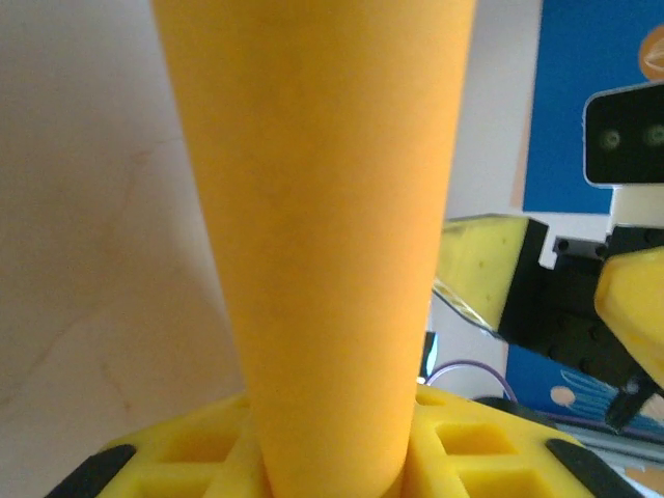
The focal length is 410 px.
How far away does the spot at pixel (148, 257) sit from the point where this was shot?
12.9 cm
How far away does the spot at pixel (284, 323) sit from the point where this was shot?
4.5 cm
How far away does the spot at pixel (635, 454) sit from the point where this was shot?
56.2 cm
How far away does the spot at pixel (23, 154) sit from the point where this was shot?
9.3 cm
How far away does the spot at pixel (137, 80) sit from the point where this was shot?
11.9 cm
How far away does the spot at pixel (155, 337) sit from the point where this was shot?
13.4 cm
